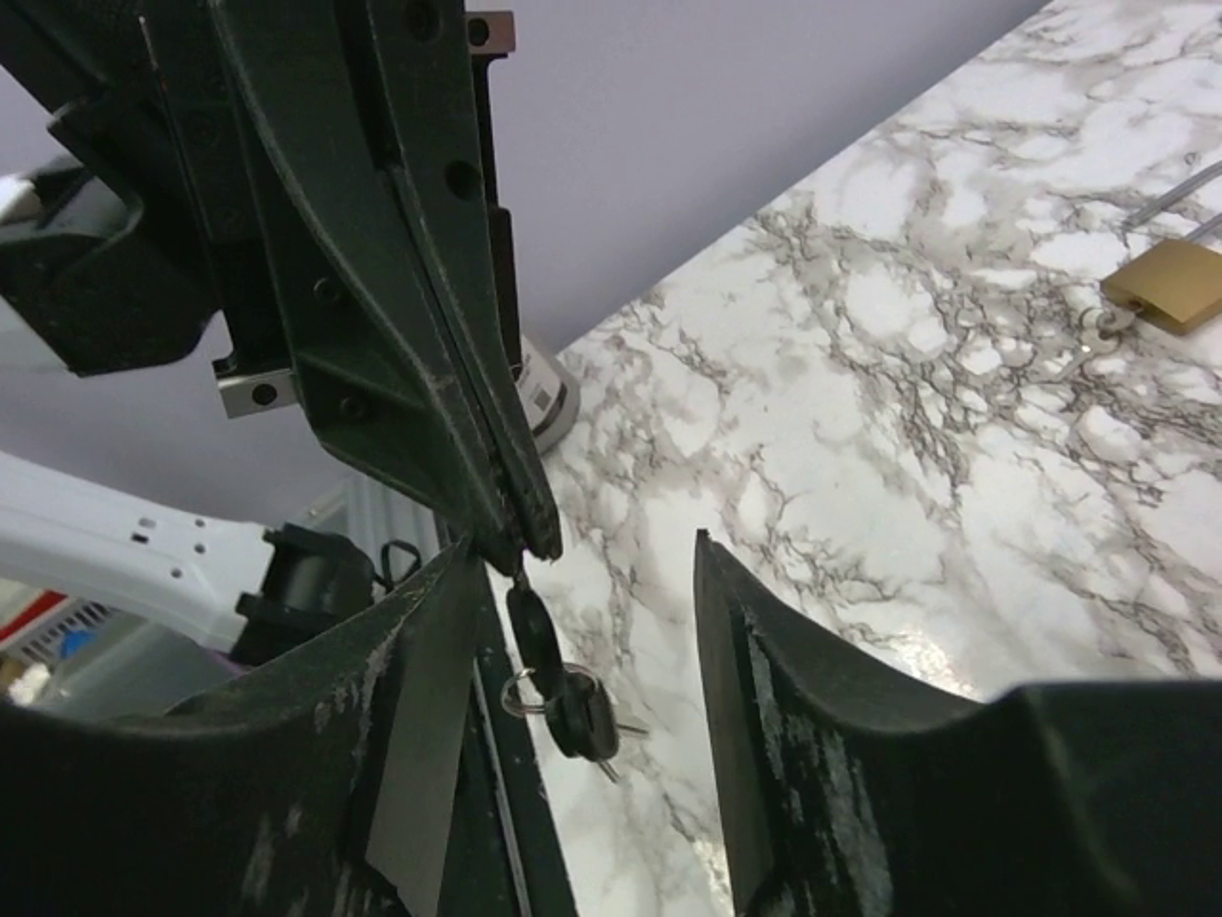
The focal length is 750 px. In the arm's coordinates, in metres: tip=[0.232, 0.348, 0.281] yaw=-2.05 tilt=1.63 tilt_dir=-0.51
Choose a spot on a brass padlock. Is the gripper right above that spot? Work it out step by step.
Brass padlock: at (1169, 285)
Spot straight below the gripper: (885, 889)
Gap right in the picture ≈ 0.230 m
Gap up in the picture ≈ 0.263 m
Picture right, in the arm's axes = (cos(yaw), sin(yaw)) = (cos(-2.05), sin(-2.05)) = (-0.461, -0.887)
Picture up, in the arm's axes = (-sin(yaw), cos(yaw)) = (0.887, -0.461)
Move = gap right × picture right + gap up × picture up = 0.230 × (-0.461, -0.887) + 0.263 × (0.887, -0.461) = (0.127, -0.325) m
Goal = tip + move = (0.232, 0.348) + (0.127, -0.325) = (0.359, 0.023) m
Distance to move = √(0.127² + (-0.325)²) = 0.349 m
Lined up (within 0.02 m)? 0.349 ≥ 0.02, so no
